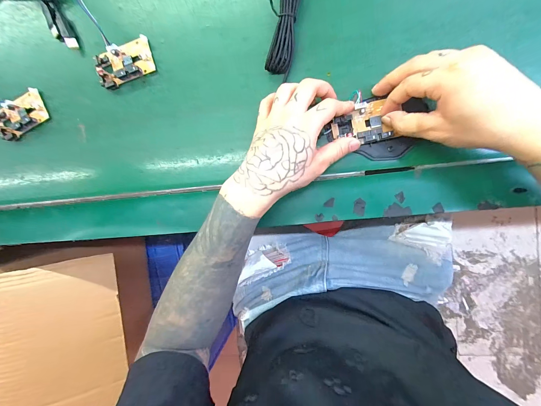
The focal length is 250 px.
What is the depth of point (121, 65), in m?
0.31
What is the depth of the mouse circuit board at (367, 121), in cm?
27.7
